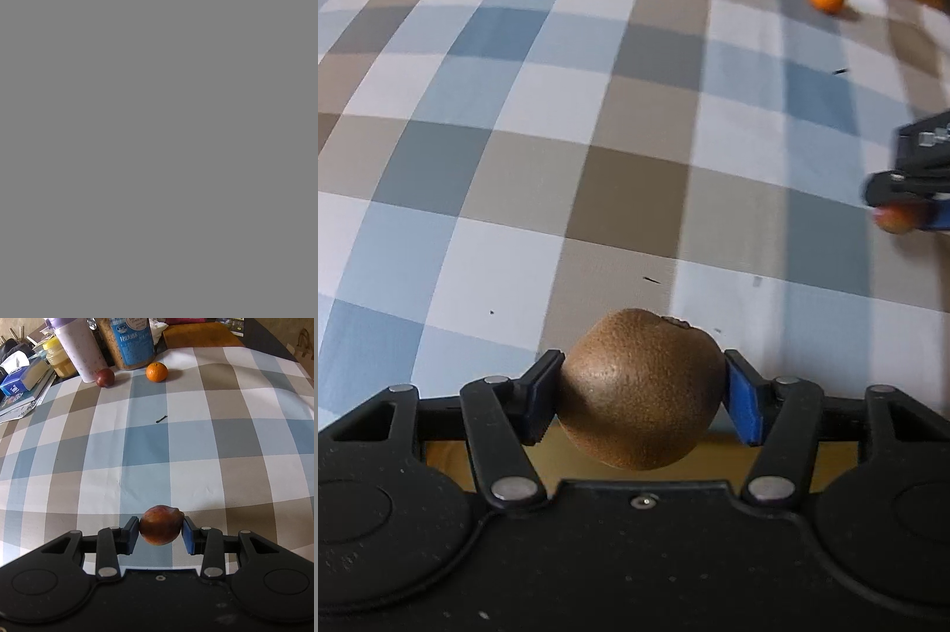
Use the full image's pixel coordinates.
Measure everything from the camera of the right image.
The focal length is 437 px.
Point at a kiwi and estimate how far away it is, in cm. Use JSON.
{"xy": [642, 389], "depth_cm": 11.8}
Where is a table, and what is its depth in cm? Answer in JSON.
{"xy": [502, 181], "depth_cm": 25.1}
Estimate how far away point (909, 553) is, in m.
0.04
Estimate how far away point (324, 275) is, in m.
0.21
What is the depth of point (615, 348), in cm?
12.5
